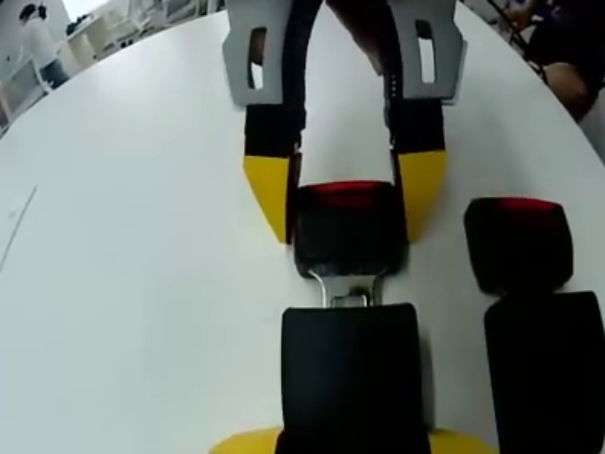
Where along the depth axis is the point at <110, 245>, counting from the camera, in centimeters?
Roughly 20.1 centimeters.

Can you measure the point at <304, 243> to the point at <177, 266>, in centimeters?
Roughly 8.1 centimeters.

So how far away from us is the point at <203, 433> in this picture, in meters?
Roughly 0.123 meters.

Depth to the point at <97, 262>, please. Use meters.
Roughly 0.195 meters.

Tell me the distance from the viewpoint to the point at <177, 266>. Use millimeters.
Roughly 178 millimeters.

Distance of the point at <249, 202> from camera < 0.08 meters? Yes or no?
No.

